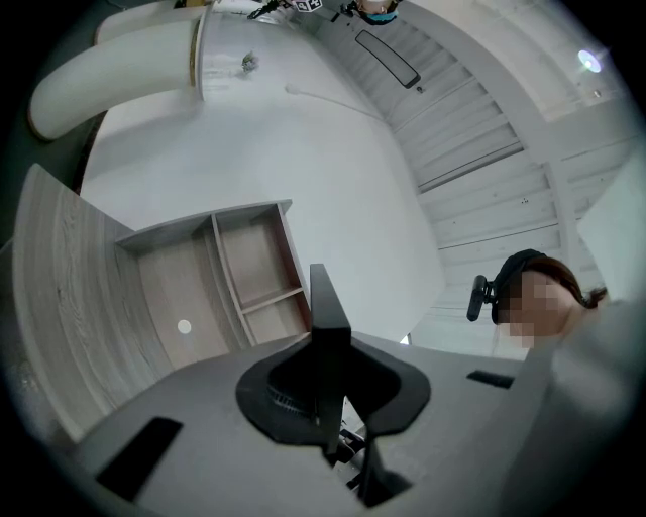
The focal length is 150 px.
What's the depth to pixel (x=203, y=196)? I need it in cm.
approx. 46.6cm

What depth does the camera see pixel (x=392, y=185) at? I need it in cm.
approx. 110.1cm

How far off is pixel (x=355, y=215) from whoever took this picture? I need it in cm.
approx. 83.4cm

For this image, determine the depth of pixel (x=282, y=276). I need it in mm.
approx. 583mm

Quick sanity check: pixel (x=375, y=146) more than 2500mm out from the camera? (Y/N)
N

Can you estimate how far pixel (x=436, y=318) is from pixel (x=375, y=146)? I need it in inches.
approx. 82.7in

